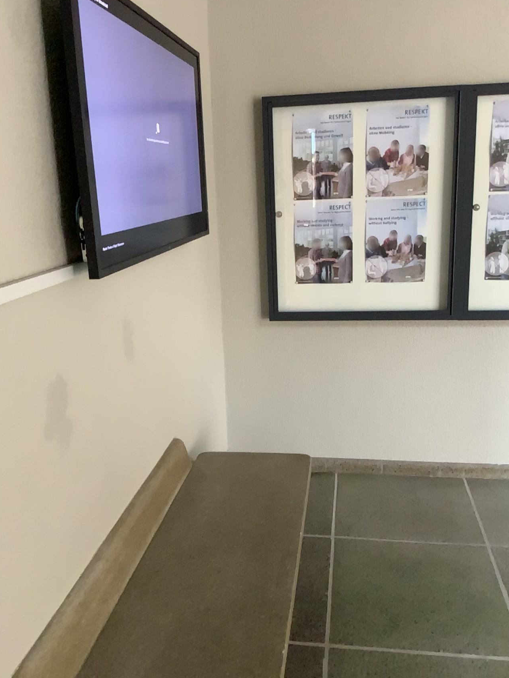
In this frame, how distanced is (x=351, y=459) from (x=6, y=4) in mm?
2830

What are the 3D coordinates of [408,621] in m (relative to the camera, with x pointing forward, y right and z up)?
(2.36, 0.56, -1.03)

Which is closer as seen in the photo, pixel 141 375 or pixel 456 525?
pixel 141 375

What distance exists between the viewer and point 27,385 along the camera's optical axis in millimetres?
1430

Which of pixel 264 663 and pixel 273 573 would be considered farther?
pixel 273 573

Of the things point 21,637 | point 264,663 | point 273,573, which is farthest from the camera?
point 273,573

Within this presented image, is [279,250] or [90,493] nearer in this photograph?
[90,493]

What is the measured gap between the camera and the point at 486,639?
2266mm

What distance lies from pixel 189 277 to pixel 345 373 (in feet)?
3.63

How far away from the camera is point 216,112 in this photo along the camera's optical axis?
10.6 feet

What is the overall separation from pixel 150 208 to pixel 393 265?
5.38ft

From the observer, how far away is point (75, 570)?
171 cm

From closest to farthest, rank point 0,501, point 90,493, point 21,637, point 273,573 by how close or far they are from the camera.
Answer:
point 0,501 < point 21,637 < point 90,493 < point 273,573

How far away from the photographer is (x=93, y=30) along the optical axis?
161 centimetres

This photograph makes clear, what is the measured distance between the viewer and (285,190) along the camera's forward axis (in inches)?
127

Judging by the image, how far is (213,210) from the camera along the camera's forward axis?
3350 millimetres

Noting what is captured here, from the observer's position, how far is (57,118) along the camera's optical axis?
1470mm

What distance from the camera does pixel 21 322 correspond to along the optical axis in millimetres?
1404

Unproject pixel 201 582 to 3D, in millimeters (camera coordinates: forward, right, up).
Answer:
(1888, -155, -713)

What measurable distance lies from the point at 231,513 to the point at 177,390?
60 centimetres

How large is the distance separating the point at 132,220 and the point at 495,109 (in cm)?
202

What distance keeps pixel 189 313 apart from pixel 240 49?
4.46 ft

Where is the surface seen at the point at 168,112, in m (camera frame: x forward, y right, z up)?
(2.21, -0.30, 0.79)
